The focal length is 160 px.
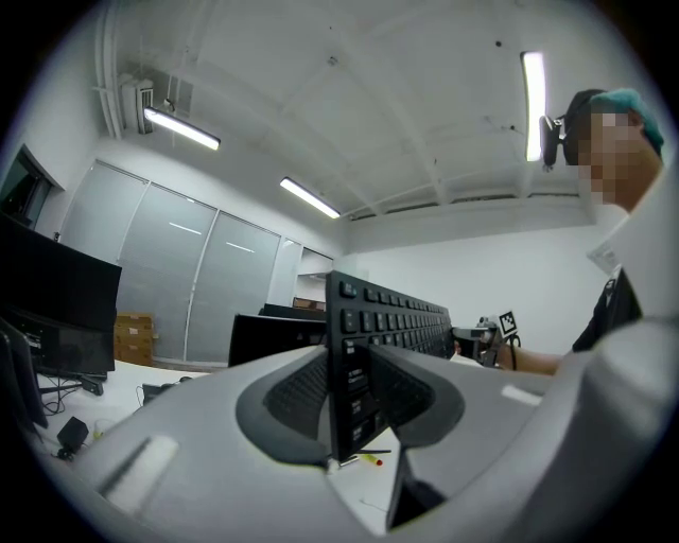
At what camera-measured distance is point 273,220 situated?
8.985 ft

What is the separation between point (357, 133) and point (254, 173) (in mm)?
1886

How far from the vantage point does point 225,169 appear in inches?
80.36

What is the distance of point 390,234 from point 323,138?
7.530 ft

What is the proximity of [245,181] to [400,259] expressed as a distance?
322.5 cm

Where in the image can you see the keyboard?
[387, 317]

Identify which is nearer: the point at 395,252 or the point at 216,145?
the point at 216,145

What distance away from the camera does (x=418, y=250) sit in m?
2.89

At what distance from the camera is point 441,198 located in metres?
2.56

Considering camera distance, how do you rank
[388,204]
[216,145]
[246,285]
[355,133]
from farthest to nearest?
[388,204]
[246,285]
[355,133]
[216,145]

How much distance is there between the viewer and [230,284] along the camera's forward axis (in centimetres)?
216.7

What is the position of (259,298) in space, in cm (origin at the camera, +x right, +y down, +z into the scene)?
(-139.3, 48.3, 249.9)

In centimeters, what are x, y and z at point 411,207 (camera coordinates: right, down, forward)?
(157.7, -143.7, 335.8)

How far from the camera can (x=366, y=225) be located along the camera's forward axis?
393.3cm

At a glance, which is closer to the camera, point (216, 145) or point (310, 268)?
point (216, 145)

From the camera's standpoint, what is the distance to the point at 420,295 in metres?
2.67

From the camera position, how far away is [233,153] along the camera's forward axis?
2094 millimetres

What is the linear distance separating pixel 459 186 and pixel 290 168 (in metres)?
3.24
